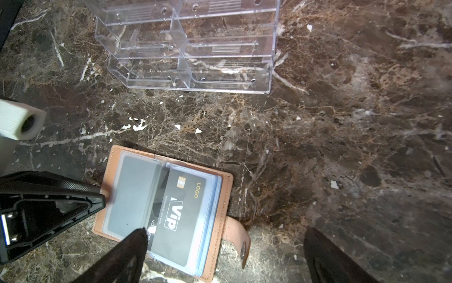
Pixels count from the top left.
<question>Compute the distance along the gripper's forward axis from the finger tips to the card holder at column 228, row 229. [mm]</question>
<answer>about 49 millimeters</answer>
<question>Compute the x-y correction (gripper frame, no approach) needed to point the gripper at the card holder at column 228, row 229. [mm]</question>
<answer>4 millimeters right; 58 millimeters down</answer>
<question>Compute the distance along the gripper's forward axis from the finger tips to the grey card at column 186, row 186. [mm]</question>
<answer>about 75 millimeters</answer>
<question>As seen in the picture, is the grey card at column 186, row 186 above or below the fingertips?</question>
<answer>above</answer>
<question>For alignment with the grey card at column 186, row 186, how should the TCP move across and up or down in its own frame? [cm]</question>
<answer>4.3 centimeters left; 2.8 centimeters down</answer>
